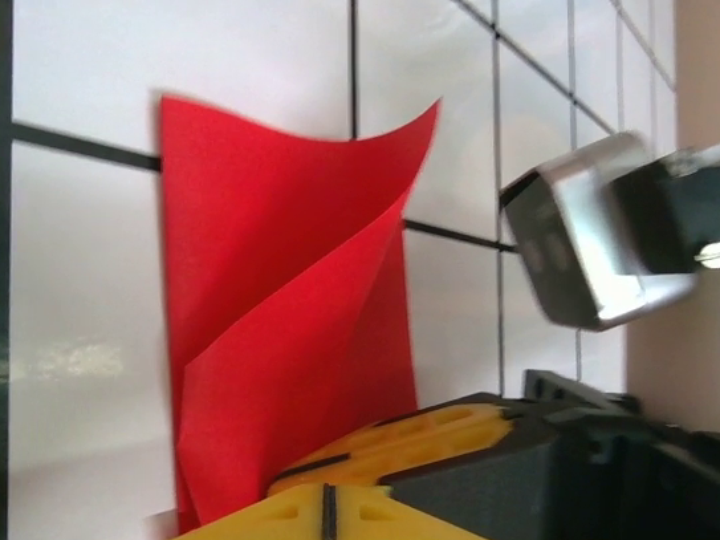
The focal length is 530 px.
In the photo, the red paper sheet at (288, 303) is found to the left of the gripper.
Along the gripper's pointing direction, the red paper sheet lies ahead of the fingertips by 5.0 centimeters.
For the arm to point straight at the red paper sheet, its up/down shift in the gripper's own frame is 1.7 centimeters up.
